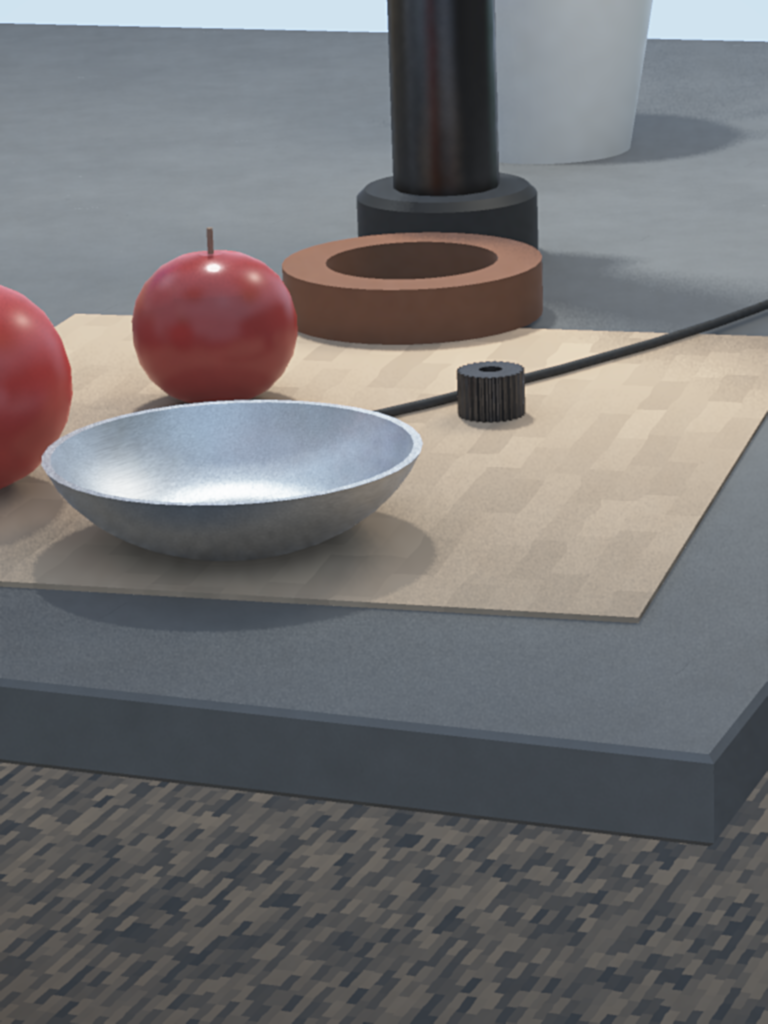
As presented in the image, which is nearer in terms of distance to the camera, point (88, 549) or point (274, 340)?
point (88, 549)

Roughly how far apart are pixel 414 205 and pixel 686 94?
501 mm

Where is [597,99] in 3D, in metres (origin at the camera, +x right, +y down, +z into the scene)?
(0.116, -0.224, 1.740)

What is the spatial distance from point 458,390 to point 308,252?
0.209 meters

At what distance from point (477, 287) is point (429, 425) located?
14.0cm

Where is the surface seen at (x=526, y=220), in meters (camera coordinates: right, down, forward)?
(0.067, -0.137, 1.504)

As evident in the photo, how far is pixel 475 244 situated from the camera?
143.7cm

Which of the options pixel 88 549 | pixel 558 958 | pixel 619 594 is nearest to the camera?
pixel 619 594

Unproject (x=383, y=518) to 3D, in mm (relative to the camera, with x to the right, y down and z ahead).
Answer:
(0, 2, 1125)

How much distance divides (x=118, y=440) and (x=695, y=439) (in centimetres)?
22.1

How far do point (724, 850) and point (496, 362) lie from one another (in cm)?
141.5

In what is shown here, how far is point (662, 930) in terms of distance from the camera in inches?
97.15

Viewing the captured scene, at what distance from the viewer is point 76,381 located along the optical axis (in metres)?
1.324

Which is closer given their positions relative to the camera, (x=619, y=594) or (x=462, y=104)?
(x=619, y=594)

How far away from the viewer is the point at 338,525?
42.13 inches

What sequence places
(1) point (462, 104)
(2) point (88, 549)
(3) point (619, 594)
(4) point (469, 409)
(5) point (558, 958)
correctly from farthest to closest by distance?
(5) point (558, 958) > (1) point (462, 104) > (4) point (469, 409) > (2) point (88, 549) > (3) point (619, 594)

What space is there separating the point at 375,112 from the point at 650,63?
229 mm

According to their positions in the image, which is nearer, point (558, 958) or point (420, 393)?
point (420, 393)

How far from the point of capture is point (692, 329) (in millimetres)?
1358

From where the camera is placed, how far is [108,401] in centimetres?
129.1

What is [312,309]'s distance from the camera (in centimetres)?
137.9

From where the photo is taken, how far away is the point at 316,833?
105.36 inches

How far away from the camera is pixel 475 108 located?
149.0cm
